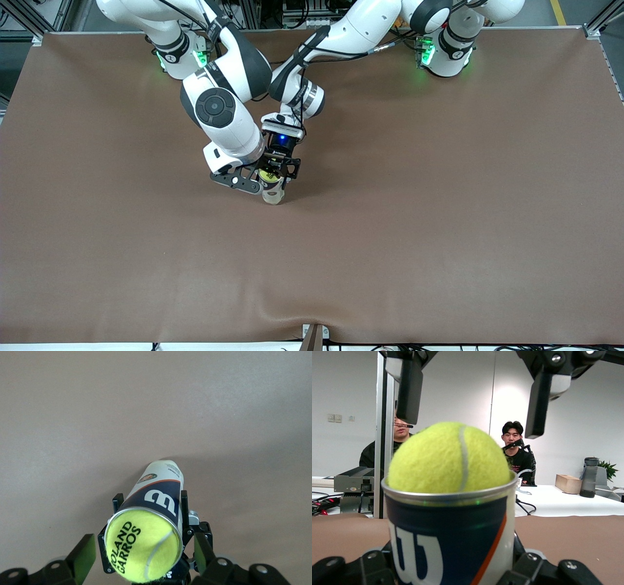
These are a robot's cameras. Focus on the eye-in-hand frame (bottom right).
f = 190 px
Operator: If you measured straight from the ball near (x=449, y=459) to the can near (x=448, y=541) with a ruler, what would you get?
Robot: 35 mm.
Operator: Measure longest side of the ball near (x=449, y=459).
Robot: 57 mm.
